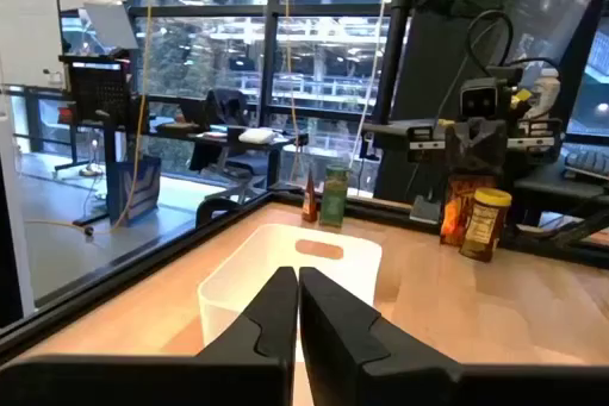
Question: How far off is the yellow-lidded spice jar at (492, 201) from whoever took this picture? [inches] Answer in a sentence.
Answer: The depth of the yellow-lidded spice jar at (492, 201) is 22.7 inches.

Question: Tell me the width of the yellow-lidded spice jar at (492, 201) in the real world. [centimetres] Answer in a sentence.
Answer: To fit around the yellow-lidded spice jar at (492, 201), the fingers should spread 4.8 centimetres.

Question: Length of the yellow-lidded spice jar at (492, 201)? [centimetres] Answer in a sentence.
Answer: End to end, the yellow-lidded spice jar at (492, 201) spans about 11.0 centimetres.

